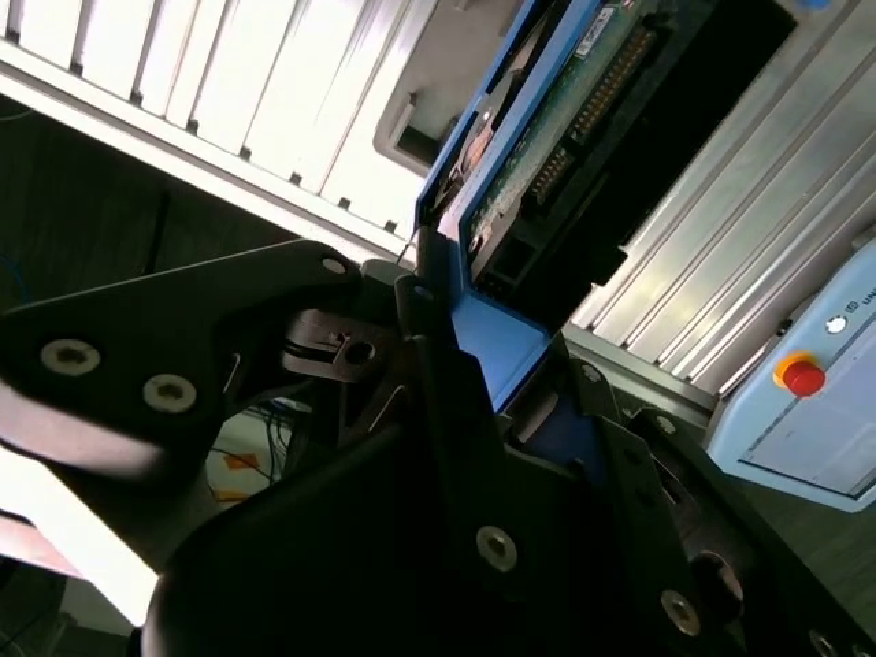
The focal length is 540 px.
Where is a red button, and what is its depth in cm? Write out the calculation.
Position in the image: (804, 377)
Endpoints: (791, 365), (817, 391)
Span in the image = √((817 - 791)² + (391 - 365)²) = 37 px
Actual span ≈ 3.1 cm
Depth = focal length · actual span / span in the image = 540 · 3.1 / 37 = 45.2 cm
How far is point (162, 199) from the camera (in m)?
1.240
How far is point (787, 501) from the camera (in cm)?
184.8
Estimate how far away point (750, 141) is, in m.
0.401
